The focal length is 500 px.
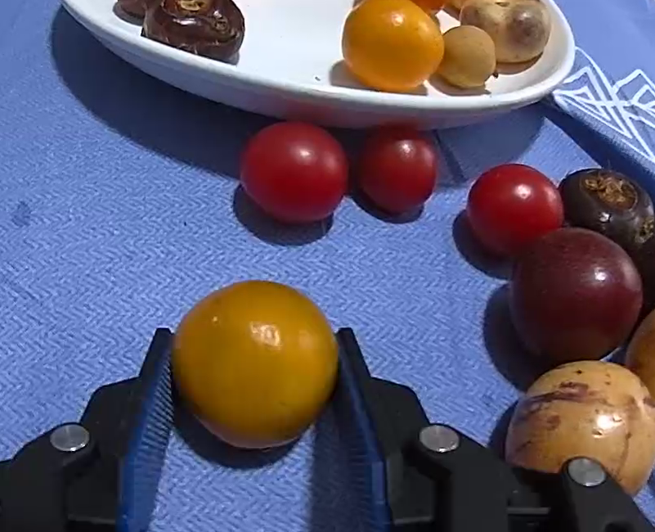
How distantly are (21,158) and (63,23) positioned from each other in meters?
0.10

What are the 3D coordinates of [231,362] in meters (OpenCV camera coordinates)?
(-0.018, 0.019, 0.096)

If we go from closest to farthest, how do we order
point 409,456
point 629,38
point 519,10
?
point 409,456 < point 519,10 < point 629,38

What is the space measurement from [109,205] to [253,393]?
0.09m

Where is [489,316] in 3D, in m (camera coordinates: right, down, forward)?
(0.051, 0.016, 0.151)

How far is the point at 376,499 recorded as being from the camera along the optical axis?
7.5 cm

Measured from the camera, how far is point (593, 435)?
0.10 meters

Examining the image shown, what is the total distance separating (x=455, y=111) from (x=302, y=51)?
8.3 cm

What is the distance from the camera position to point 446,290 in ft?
0.50

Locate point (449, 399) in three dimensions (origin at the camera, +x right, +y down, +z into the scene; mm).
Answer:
(34, 37, 134)

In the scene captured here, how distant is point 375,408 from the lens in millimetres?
93

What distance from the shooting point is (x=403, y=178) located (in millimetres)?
153

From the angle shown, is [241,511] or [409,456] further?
[241,511]

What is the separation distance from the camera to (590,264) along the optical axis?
0.12 m

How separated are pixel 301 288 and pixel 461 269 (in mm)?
53

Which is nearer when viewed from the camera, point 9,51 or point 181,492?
point 181,492

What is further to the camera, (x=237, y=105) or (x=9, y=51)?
(x=9, y=51)

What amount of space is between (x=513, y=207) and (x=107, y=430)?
12.5cm

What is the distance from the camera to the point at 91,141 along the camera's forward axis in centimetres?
16.1

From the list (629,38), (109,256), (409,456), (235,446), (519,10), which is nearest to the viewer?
(409,456)

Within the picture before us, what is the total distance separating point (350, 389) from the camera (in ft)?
0.33

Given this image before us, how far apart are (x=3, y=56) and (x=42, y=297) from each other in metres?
0.14

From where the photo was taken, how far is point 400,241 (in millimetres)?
161
